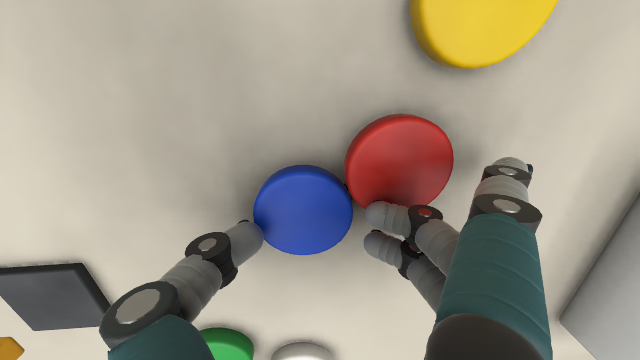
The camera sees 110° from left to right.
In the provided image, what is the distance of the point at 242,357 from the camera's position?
0.629 ft

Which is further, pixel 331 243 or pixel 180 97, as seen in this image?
pixel 331 243

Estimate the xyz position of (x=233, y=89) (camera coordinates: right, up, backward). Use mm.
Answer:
(-44, 46, -115)

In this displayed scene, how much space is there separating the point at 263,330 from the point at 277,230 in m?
0.122

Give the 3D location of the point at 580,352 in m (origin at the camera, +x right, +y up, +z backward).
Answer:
(0.276, -0.183, -0.240)

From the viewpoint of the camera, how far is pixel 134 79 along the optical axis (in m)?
0.111

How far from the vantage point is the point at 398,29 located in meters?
0.107

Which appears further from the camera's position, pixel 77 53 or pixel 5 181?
pixel 5 181

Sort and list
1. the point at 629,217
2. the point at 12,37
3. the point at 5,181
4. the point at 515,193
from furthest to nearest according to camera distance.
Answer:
1. the point at 629,217
2. the point at 5,181
3. the point at 12,37
4. the point at 515,193

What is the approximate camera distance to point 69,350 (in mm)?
199

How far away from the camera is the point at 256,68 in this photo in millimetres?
112

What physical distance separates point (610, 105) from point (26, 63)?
302mm

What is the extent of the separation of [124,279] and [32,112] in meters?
0.119

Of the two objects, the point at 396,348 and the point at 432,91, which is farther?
the point at 396,348

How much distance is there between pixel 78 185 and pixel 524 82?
25.6cm

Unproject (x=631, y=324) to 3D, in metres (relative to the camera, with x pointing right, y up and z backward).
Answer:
(0.219, -0.102, -0.160)

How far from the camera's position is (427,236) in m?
0.101

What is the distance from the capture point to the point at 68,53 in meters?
0.105

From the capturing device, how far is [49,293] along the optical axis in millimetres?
158

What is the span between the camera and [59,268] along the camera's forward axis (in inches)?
6.00

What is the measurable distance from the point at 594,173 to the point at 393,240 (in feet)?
0.465

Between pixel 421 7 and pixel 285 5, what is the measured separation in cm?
5.8

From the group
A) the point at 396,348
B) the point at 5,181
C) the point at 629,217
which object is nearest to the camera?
the point at 5,181
